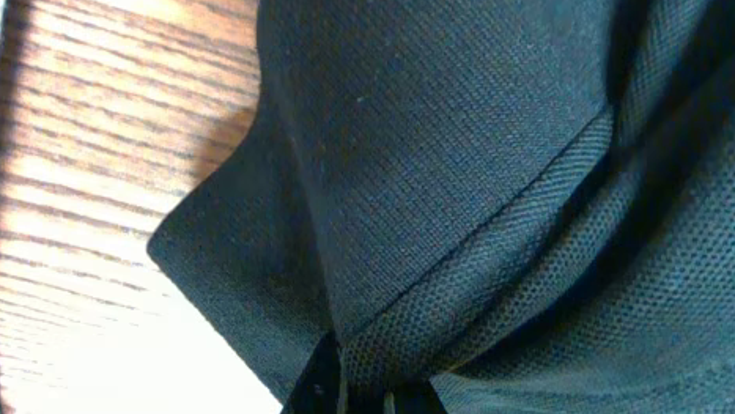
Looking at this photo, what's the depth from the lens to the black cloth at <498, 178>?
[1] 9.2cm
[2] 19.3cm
[1] 9.2cm
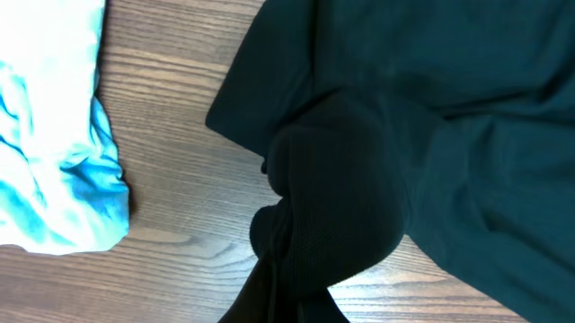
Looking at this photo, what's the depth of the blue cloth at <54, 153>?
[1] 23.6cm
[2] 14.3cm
[1] 23.6cm
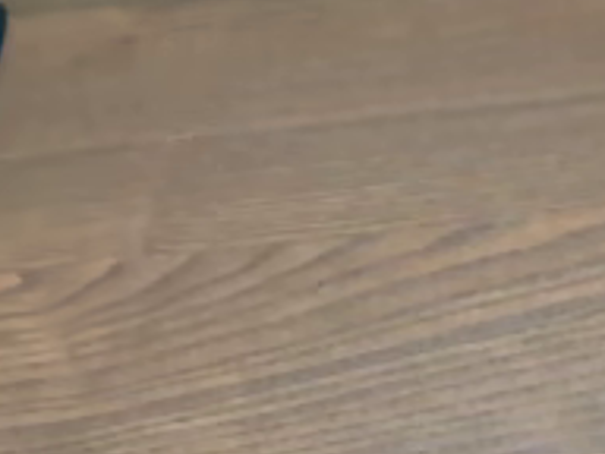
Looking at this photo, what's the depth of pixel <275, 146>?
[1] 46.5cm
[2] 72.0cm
[1] 46.5cm
